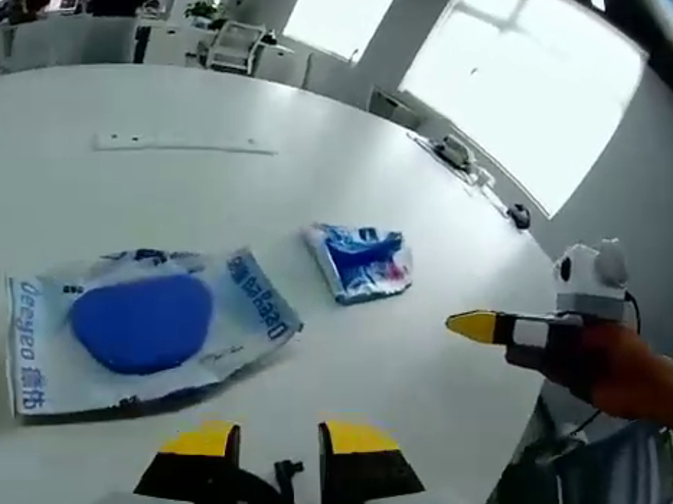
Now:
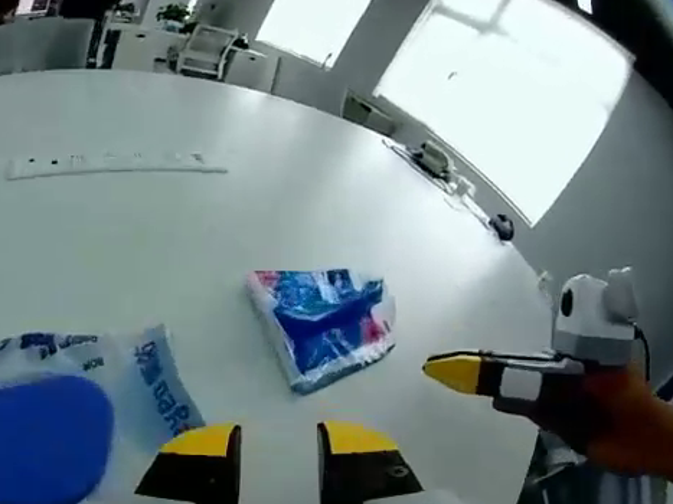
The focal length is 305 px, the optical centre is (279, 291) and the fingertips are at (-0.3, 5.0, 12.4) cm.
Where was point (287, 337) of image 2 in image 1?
[333, 262]
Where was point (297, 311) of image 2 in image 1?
[340, 245]
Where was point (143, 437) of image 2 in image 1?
[236, 315]
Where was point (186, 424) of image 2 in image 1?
[270, 303]
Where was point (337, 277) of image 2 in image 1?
[367, 233]
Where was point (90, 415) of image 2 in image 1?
[194, 302]
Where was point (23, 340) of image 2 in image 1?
[138, 253]
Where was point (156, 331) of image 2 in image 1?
[242, 250]
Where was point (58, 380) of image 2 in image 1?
[169, 279]
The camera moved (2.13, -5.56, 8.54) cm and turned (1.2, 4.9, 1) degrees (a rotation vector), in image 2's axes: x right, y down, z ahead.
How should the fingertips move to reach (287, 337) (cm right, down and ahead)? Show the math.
In image 1: (333, 262)
Lens distortion: small
Without the rotation = (333, 262) rotated by (-1.2, -4.9, -1) degrees = (306, 268)
Disparity in y = 268 − 337 = -69 px
Pixels from centre = 268 − 291 = -23 px
Depth = (focal length × move down − pixels from centre × move ahead) ÷ disparity = (305 × (-5.56) − (-23) × 8.54) ÷ (-69) = (-1695.8 − (-196.42)) ÷ (-69) = -1499.38 ÷ (-69) = 21.7 cm
Right of the camera = (x − centre x) × depth ÷ focal length = (287 − 279) × 21.7 ÷ 305 = 0.6 cm
Down from the camera = (y − centre y) × depth ÷ focal length = (337 − 291) × 21.7 ÷ 305 = 3.3 cm
Offset = (right, down, depth) − fingertips = (0.6, 3.3, 21.7) − (-0.3, 5.0, 12.4) = (0.9, -1.7, 9.3) cm
Between the fingers? no
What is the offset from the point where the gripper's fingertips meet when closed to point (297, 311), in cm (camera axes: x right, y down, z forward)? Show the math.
In image 1: (340, 245)
Lens distortion: small
Without the rotation = (340, 245) rotated by (-1.2, -4.9, -1) degrees = (312, 251)
Disparity in y = 251 − 311 = -60 px
Pixels from centre = 251 − 291 = -40 px
Depth = (focal length × move down − pixels from centre × move ahead) ÷ disparity = (305 × (-5.56) − (-40) × 8.54) ÷ (-60) = (-1695.8 − (-341.6)) ÷ (-60) = -1354.2 ÷ (-60) = 22.6 cm
Right of the camera = (x − centre x) × depth ÷ focal length = (297 − 279) × 22.6 ÷ 305 = 1.3 cm
Down from the camera = (y − centre y) × depth ÷ focal length = (311 − 291) × 22.6 ÷ 305 = 1.5 cm
Offset = (right, down, depth) − fingertips = (1.3, 1.5, 22.6) − (-0.3, 5.0, 12.4) = (1.6, -3.5, 10.2) cm
Between the fingers? no
